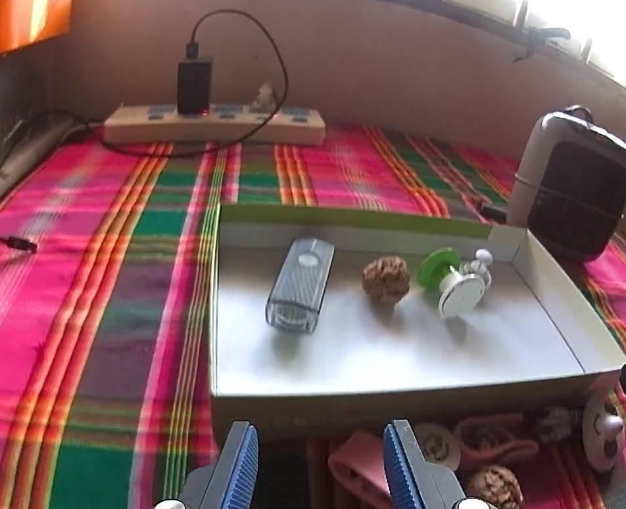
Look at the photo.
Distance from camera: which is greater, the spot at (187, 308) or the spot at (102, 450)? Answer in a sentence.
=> The spot at (187, 308), it's more distant.
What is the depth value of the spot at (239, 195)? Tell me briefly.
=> Roughly 33 cm.
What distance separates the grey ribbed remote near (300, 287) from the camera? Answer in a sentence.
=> It's about 21 cm away.
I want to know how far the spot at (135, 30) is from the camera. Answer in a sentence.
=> It's about 45 cm away.
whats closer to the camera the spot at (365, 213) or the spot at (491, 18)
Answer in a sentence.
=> That's the spot at (365, 213).
